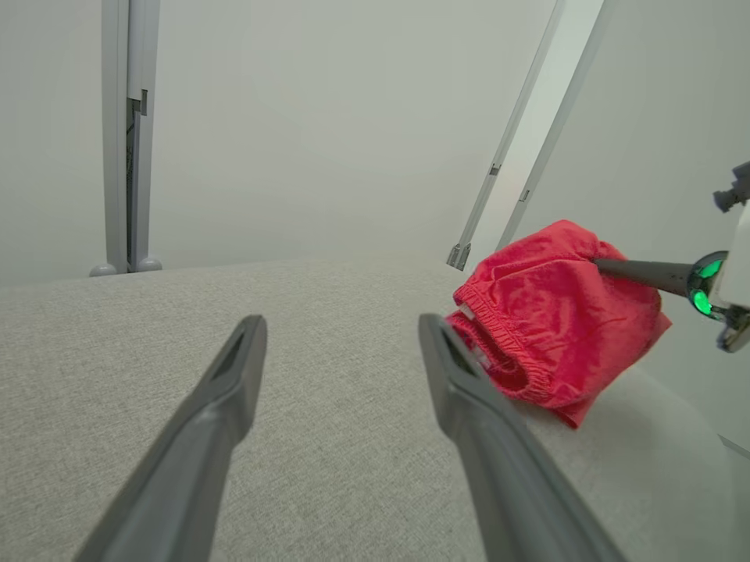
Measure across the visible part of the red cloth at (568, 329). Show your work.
Real span: about 14.0 cm
Opposite edges: (489, 256), (618, 375)
Apparent span = sqrt((618 - 489)^2 + (375 - 256)^2) = 176 px
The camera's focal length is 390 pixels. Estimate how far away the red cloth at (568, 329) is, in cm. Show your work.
Depth = focal length * real span / apparent span = 390 * 14.0 / 176 = 31.0 cm
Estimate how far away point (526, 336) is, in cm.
31.8
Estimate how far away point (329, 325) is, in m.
0.340
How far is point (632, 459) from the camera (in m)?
0.295
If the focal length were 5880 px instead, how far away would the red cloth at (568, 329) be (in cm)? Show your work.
Depth = focal length * real span / apparent span = 5880 * 14.0 / 176 = 467.7 cm
